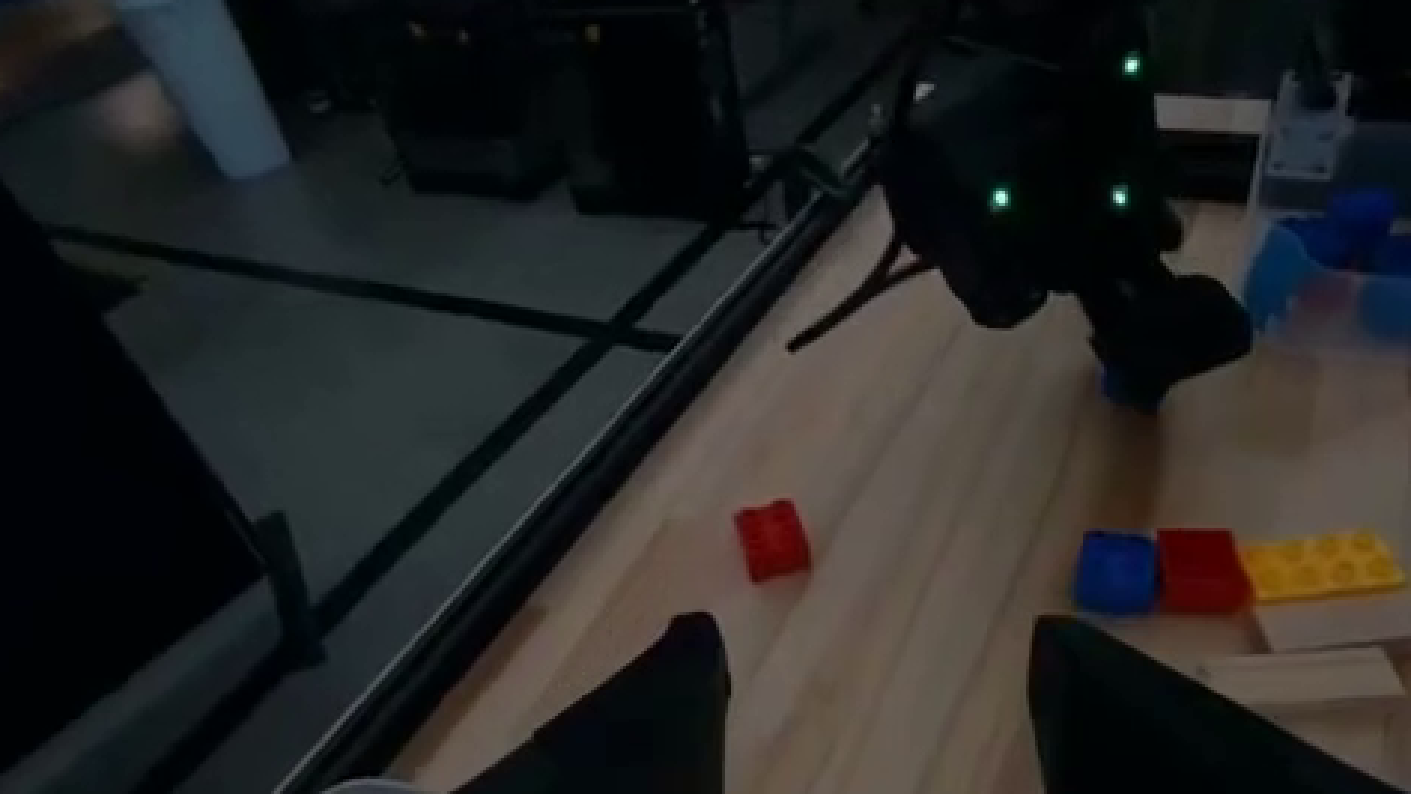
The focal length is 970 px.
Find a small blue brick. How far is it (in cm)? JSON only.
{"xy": [1117, 553], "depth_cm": 43.3}
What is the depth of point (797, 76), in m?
3.141
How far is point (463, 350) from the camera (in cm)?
226.9
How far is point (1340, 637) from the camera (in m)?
0.395
